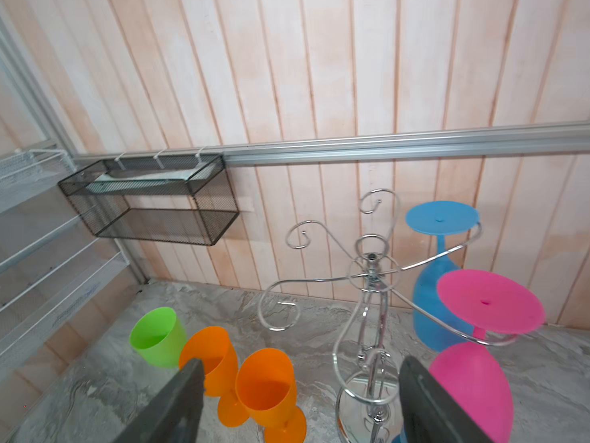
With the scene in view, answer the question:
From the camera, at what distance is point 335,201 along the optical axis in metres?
0.57

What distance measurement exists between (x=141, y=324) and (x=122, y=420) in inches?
7.66

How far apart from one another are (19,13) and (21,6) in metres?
0.02

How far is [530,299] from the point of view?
22.1 cm

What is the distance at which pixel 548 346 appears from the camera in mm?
505

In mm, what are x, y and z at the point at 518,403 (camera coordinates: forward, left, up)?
(444, -373, -283)

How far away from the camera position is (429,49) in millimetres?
388

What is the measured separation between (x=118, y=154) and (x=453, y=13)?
71.3 cm

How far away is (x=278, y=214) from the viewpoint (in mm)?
629

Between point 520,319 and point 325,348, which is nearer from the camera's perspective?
point 520,319

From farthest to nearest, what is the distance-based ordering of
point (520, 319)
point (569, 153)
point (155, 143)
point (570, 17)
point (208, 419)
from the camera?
point (155, 143), point (208, 419), point (569, 153), point (570, 17), point (520, 319)

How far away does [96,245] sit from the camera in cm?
69.4

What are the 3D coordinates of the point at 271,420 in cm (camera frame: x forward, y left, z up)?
(37.3, 3.2, -25.5)

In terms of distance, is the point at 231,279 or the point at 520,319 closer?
the point at 520,319

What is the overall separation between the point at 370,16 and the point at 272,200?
1.199ft

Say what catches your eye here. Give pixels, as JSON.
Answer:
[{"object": "pink wine glass", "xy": [476, 382]}, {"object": "blue wine glass", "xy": [427, 303]}]

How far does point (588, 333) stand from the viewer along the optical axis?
50.9 cm

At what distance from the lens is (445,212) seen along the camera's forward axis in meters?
0.32
